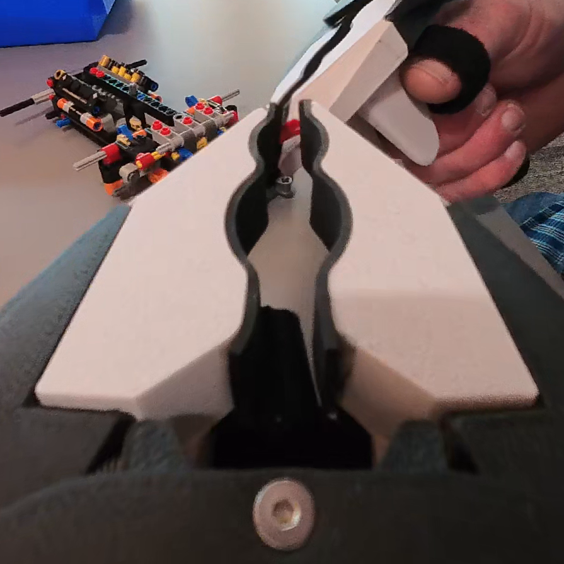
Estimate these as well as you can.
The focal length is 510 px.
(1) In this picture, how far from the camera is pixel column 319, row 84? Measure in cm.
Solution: About 15.7 cm
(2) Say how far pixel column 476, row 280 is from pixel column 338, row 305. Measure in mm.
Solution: About 23 mm
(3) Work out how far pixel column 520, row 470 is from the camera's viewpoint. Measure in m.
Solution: About 0.062 m
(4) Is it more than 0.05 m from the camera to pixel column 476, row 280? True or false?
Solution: True
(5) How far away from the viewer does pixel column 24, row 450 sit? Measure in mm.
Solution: About 65 mm
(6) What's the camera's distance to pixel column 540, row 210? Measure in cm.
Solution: About 40.4 cm
